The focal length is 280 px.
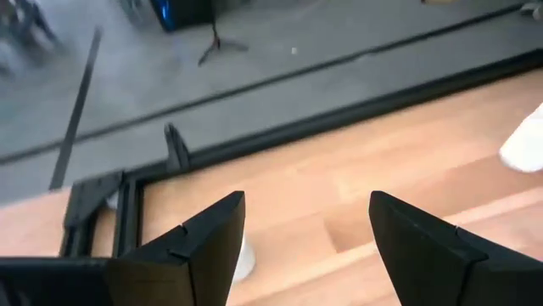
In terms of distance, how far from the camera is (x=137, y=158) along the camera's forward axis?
151.0 centimetres

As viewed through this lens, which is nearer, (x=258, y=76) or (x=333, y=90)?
(x=333, y=90)

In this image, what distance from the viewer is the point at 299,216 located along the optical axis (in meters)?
0.301

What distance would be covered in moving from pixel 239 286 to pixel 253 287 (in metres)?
0.013

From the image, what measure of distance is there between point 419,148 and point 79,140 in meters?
1.904

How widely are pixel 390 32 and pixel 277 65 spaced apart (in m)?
0.949

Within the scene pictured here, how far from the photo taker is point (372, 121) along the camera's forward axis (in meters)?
0.381

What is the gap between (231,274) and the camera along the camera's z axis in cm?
9.0

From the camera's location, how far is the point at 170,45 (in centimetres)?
232.8

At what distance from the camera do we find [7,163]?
1.598 metres

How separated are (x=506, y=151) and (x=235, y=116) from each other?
1.462 metres

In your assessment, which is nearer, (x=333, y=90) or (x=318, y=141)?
(x=318, y=141)

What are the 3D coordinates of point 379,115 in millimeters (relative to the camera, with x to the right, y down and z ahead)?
(148, -57, 384)

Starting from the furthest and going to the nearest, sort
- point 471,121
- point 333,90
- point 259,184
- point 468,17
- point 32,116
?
1. point 468,17
2. point 32,116
3. point 333,90
4. point 471,121
5. point 259,184

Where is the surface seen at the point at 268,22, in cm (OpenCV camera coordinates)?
(-4.8, -118.0, 242.6)

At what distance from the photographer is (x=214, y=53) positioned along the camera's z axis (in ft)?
7.125

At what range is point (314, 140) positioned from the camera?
370mm
